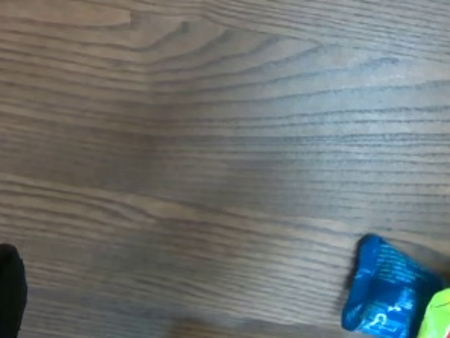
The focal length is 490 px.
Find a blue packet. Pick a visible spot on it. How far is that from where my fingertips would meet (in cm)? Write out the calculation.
Where the fingertips would meet: at (272, 274), depth ~ 9.5 cm
Blue packet: at (394, 287), depth ~ 31.1 cm
Ahead = object depth - fingertip depth = 31.1 - 9.5 = 21.6 cm
Right of the fingertips ~ 7.6 cm
Down from the fingertips ~ 8.5 cm
Total distance = sqrt(ahead**2 + right**2 + down**2) = sqrt(21.6**2 + 7.6**2 + 8.5**2) = 24.4 cm
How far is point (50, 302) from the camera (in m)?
0.326
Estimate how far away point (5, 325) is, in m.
0.089
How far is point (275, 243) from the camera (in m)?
0.335
